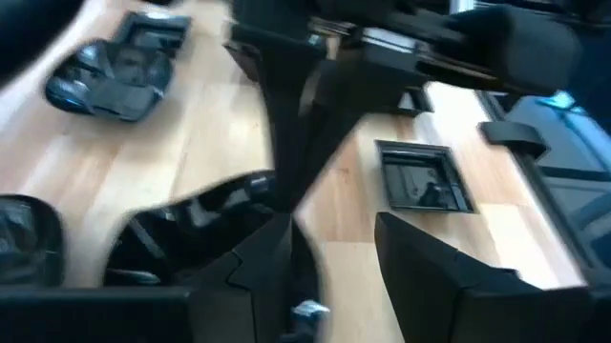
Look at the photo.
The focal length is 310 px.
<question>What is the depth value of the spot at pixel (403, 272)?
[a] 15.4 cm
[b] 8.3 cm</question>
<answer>[b] 8.3 cm</answer>
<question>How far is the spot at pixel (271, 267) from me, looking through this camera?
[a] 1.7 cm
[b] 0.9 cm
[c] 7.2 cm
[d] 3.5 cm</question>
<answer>[c] 7.2 cm</answer>
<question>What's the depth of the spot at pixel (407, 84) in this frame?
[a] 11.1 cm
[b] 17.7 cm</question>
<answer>[a] 11.1 cm</answer>
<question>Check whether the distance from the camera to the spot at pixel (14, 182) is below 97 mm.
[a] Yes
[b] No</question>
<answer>[b] No</answer>
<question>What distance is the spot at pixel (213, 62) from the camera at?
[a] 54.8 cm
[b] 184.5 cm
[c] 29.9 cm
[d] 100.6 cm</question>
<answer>[c] 29.9 cm</answer>
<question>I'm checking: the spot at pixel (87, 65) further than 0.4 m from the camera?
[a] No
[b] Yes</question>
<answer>[a] No</answer>
